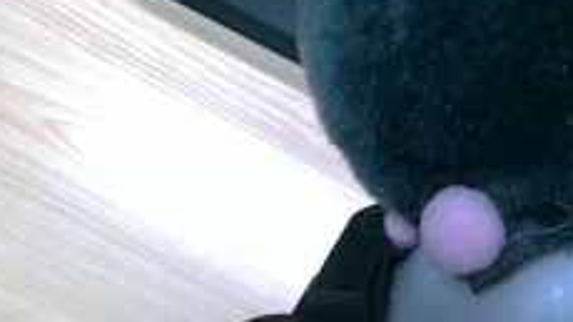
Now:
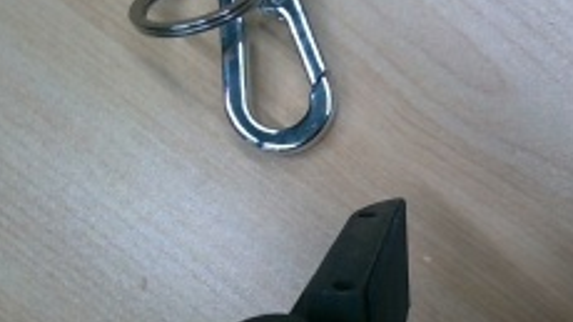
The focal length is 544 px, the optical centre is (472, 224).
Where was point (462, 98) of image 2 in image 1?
hidden
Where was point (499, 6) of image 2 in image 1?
hidden
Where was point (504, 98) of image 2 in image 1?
hidden
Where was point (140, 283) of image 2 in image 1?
out of view
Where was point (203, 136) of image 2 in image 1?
out of view
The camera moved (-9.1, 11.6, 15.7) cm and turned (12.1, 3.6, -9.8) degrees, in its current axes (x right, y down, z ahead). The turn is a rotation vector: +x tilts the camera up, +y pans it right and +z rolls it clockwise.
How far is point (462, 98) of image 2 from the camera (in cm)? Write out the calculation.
Match in image 1: hidden, so can't triangulate
Depth ~ 12.2 cm
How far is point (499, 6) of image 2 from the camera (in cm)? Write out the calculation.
Match in image 1: hidden, so can't triangulate
Depth ~ 12.4 cm
